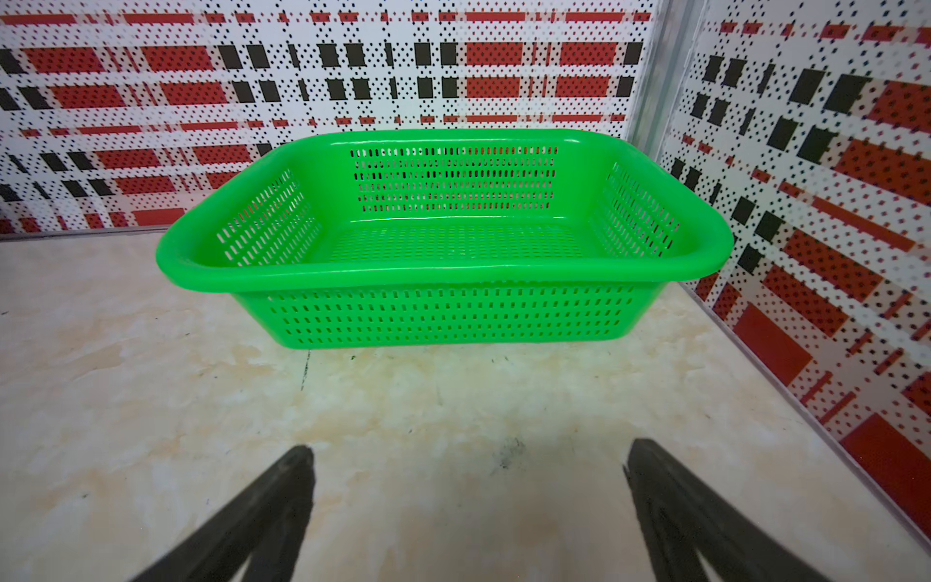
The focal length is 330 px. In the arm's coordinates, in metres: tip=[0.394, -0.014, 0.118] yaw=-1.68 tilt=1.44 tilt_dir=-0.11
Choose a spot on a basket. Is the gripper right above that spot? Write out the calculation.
Basket: at (442, 275)
Going straight down, the gripper lands: below the image
Error right in the image: about -0.015 m
Error up in the image: about 0.112 m
Image right, in the arm's axes = (cos(yaw), sin(yaw)) = (cos(-1.68), sin(-1.68)) = (-0.109, -0.994)
Image up, in the arm's axes = (-sin(yaw), cos(yaw)) = (0.994, -0.109)
Move = error right * image right + error up * image up = -0.015 * (-0.109, -0.994) + 0.112 * (0.994, -0.109) = (0.113, 0.003) m
Goal = tip + move = (0.394, -0.014) + (0.113, 0.003) = (0.507, -0.011) m
Distance to move = sqrt(0.113^2 + 0.003^2) = 0.113 m
Lined up (within 0.02 m)? 0.113 >= 0.02, so no
